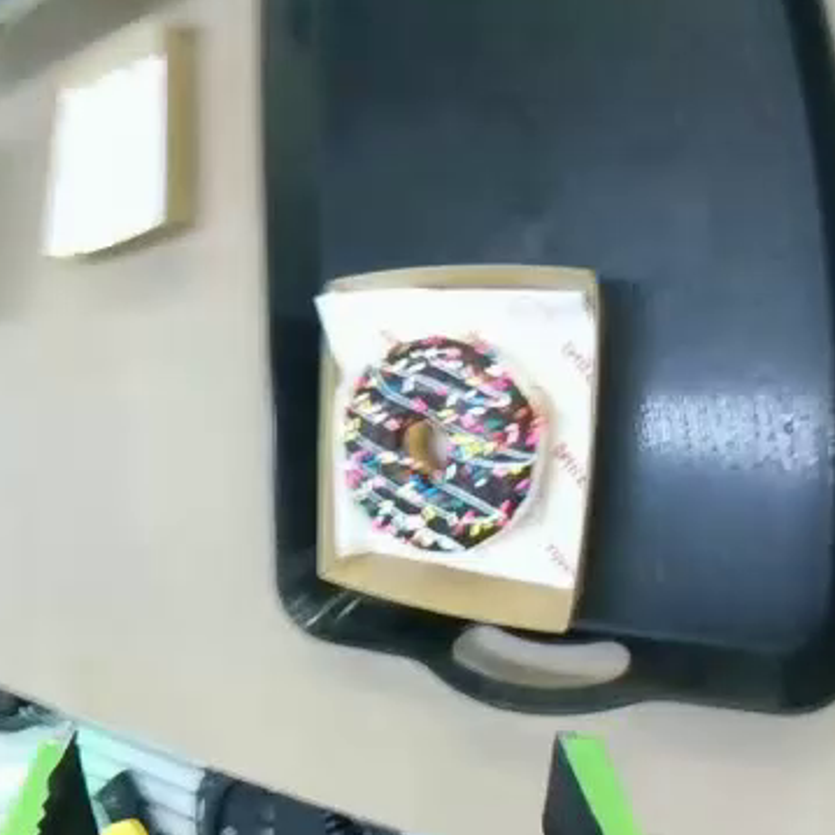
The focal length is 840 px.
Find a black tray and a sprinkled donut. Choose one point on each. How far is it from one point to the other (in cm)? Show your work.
Black tray: at (626, 112), depth: about 31.5 cm
Sprinkled donut: at (440, 424), depth: about 34.9 cm
Difference across the image: about 15.8 cm
Depth difference = 34.9 - 31.5 = 3.4 cm
Straight-line distance = sqrt(difference across the image^2 + depth difference^2) = sqrt(15.8^2 + 3.4^2) = 16.2 cm
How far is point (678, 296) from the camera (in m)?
0.314
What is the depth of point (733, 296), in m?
0.299
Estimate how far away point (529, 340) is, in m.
0.334
